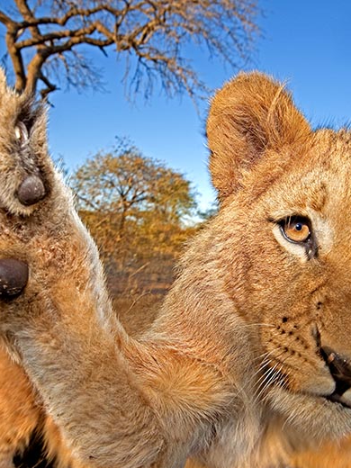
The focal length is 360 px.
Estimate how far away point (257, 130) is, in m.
0.358
